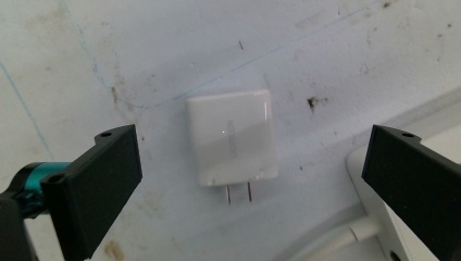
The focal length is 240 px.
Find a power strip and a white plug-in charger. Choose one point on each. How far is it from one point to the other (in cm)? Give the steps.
Power strip: at (437, 127), depth ≈ 13.1 cm
White plug-in charger: at (231, 128), depth ≈ 12.6 cm
Gap across the image ≈ 11.6 cm
Depth gap = 13.1 - 12.6 = 0.5 cm
Total distance = √(gap across the image² + depth gap²) = √(11.6² + 0.5²) = 11.6 cm
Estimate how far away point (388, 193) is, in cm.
8.6
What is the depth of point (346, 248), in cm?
15.9
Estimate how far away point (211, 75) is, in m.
0.150
